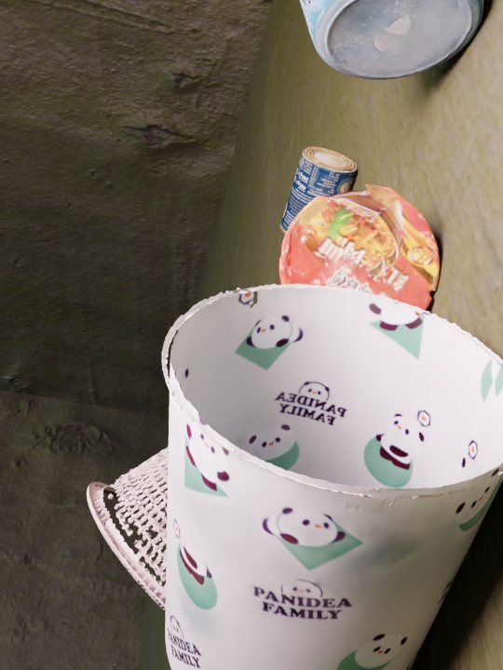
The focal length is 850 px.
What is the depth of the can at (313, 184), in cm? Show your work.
Endpoints: (313, 146), (286, 231)
Real size: about 11.8 cm
Size in pixels = sqrt((313 - 286)^2 + (231 - 146)^2) = 89 px
Depth = focal length * real size / size in pixels = 850 * 11.8 / 89 = 112.7 cm
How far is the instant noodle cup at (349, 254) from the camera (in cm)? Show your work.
Endpoints: (280, 248), (439, 249)
Real size: about 14.5 cm
Size in pixels = sqrt((439 - 280)^2 + (249 - 248)^2) = 159 px
Depth = focal length * real size / size in pixels = 850 * 14.5 / 159 = 77.5 cm
